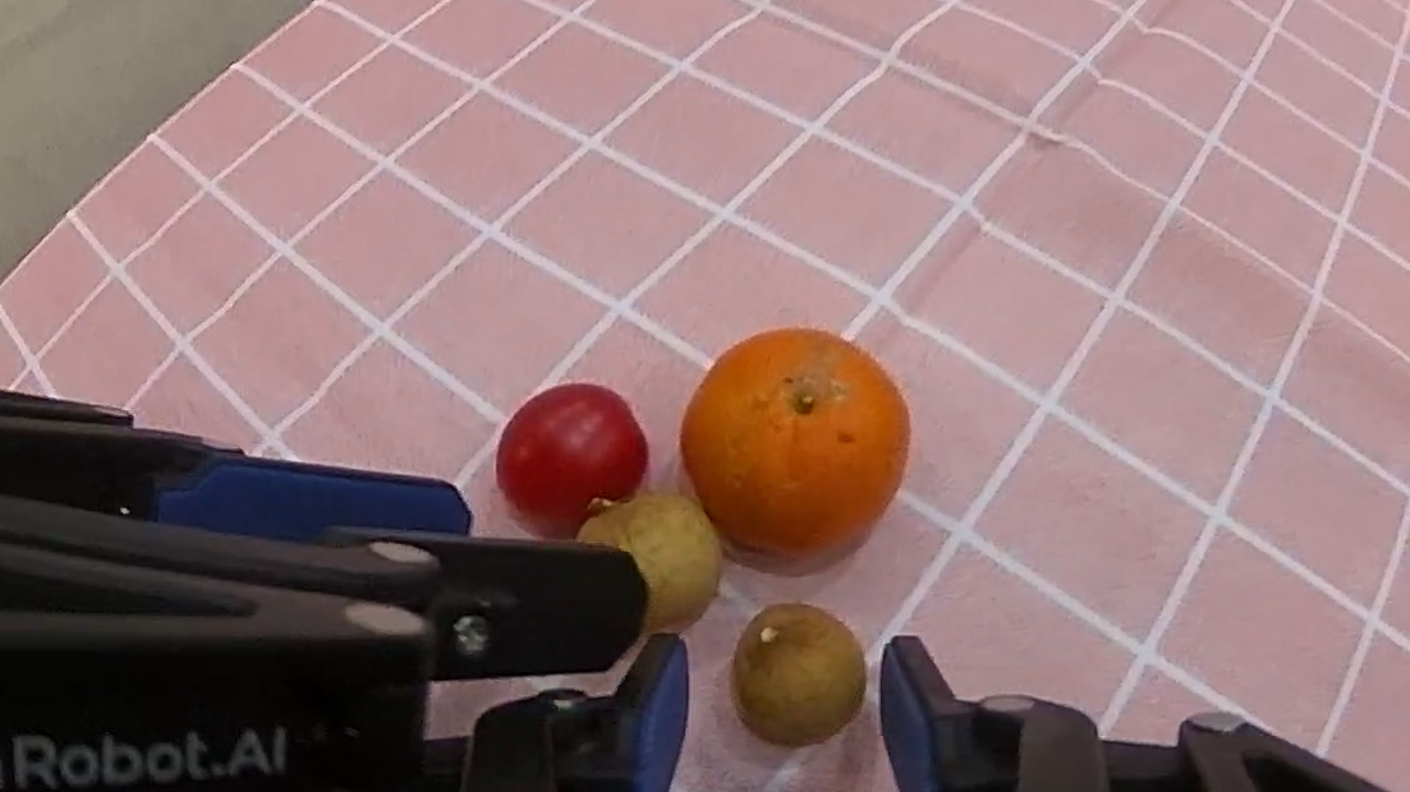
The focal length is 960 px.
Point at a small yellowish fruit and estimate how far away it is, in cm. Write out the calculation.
Pixel: (662, 530)
Endpoints: (622, 500), (703, 611)
Size in the image = sqrt((703 - 622)^2 + (611 - 500)^2) = 137 px
Physical size: about 2.6 cm
Distance from the camera = focal length * physical size / size in the image = 960 * 2.6 / 137 = 18.2 cm
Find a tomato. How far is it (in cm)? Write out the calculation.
Pixel: (570, 450)
Endpoints: (503, 496), (632, 413)
Size in the image = sqrt((632 - 503)^2 + (496 - 413)^2) = 153 px
Physical size: about 3.1 cm
Distance from the camera = focal length * physical size / size in the image = 960 * 3.1 / 153 = 19.5 cm
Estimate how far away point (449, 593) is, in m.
0.104
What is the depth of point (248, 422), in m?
0.208
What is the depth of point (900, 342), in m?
0.221
